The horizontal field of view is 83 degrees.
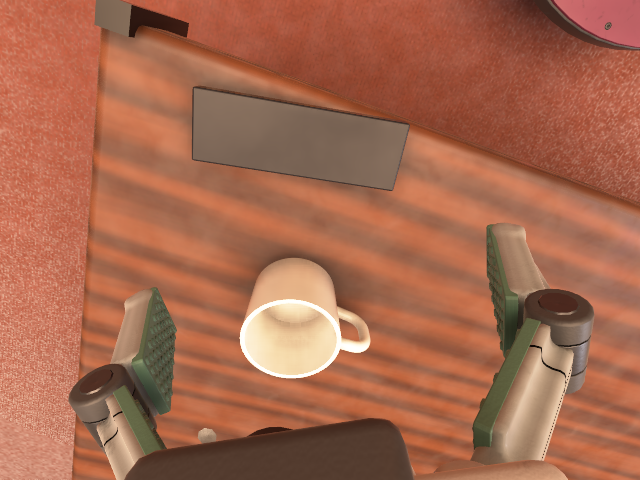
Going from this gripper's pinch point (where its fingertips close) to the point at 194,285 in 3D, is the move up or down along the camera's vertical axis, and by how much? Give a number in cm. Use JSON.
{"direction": "down", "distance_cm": 3.2}

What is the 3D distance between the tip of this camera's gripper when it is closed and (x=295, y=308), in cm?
24.9

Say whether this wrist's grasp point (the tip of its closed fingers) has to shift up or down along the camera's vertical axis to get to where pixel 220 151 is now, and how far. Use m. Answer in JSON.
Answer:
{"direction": "up", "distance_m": 0.093}

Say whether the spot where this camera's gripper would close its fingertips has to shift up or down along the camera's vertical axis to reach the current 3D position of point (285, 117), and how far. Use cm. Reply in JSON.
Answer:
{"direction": "up", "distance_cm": 11.8}

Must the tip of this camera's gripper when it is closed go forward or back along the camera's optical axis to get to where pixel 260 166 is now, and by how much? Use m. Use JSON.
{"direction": "forward", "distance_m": 0.159}

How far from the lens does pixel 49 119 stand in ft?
2.35

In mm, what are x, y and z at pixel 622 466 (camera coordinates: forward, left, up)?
(543, -452, -339)

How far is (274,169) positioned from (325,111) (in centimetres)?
6.5

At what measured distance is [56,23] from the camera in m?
0.65

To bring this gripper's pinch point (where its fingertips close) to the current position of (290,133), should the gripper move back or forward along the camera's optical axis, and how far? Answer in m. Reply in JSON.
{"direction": "forward", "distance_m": 0.147}

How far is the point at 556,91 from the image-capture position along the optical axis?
0.71m

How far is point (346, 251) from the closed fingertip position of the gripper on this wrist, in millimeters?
220

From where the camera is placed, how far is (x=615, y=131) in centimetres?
74.7

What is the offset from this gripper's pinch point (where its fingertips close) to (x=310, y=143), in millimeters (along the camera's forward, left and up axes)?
(151, 9, 99)

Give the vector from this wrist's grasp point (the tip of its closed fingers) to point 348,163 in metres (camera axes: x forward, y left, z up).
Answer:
(0.159, -0.024, 0.084)

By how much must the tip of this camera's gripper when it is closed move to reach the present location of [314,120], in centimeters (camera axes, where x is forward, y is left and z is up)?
(14.3, 0.5, 11.6)

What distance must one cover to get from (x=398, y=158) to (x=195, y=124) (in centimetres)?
17.3

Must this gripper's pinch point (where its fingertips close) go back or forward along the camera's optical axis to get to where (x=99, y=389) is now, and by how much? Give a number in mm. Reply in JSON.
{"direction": "back", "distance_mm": 54}

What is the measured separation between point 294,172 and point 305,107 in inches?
2.16

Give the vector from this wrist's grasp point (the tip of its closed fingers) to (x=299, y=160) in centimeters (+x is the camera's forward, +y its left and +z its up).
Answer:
(15.7, 1.9, 8.6)
